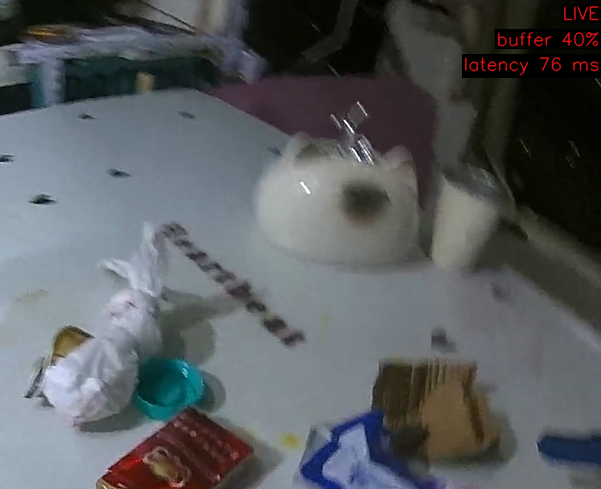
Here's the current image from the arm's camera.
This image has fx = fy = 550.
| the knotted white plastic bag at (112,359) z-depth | 321 mm |
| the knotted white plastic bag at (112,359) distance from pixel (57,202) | 321 mm |
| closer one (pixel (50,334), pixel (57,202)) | Pixel (50,334) |
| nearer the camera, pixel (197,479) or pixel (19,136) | Pixel (197,479) |
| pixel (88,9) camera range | 1188 mm |
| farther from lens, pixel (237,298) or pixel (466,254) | Pixel (466,254) |
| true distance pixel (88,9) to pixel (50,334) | 1081 mm |
